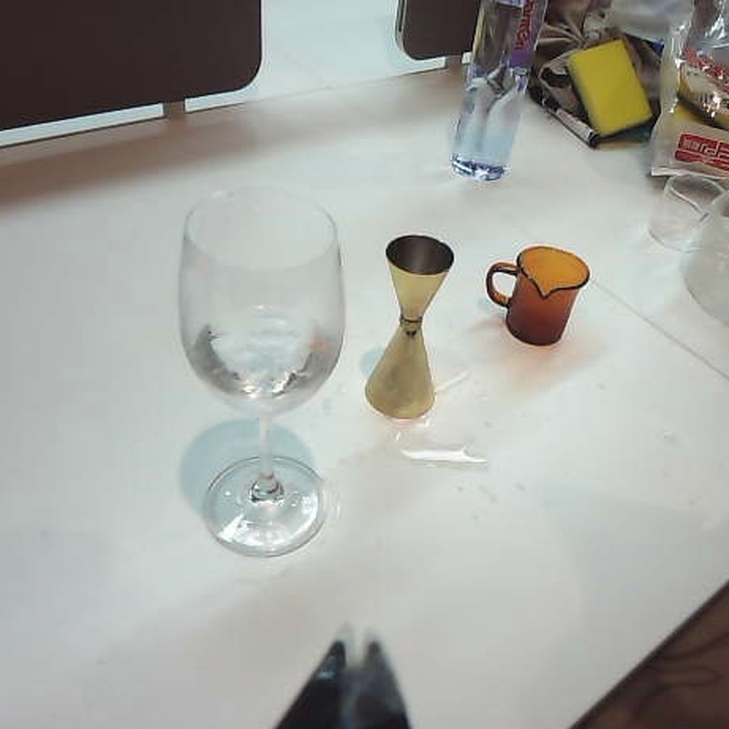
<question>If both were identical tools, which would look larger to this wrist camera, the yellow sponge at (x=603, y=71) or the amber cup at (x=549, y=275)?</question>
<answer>The amber cup.</answer>
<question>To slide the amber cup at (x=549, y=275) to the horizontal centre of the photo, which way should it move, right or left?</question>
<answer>Left.</answer>
